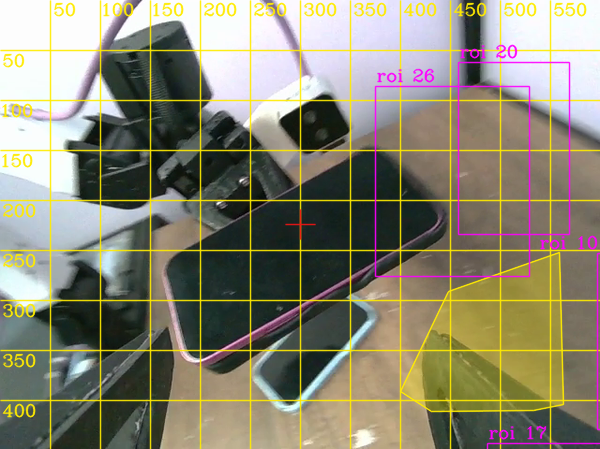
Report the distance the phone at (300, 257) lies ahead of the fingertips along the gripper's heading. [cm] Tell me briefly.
Roughly 9 cm ahead of the tips.
